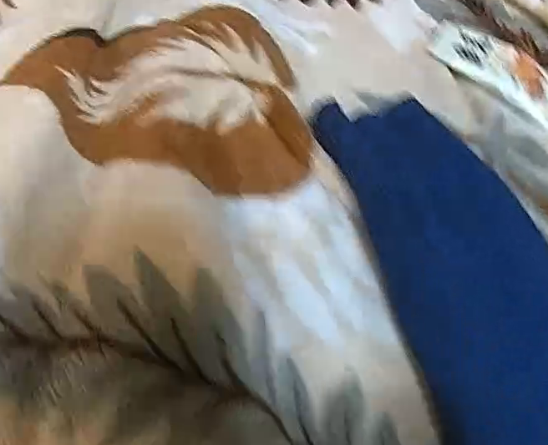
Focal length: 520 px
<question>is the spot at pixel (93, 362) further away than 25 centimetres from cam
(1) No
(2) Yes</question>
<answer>1</answer>
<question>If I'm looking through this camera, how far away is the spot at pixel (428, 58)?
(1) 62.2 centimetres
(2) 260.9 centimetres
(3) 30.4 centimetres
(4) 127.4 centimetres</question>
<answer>3</answer>
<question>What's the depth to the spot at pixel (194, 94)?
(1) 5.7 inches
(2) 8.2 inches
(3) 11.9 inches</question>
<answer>2</answer>
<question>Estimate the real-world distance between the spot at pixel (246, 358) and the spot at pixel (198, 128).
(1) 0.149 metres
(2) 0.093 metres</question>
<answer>2</answer>
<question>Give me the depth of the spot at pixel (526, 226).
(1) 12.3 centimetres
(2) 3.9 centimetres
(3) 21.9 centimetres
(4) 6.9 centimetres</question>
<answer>3</answer>
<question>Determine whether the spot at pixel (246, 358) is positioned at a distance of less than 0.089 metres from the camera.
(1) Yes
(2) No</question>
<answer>2</answer>
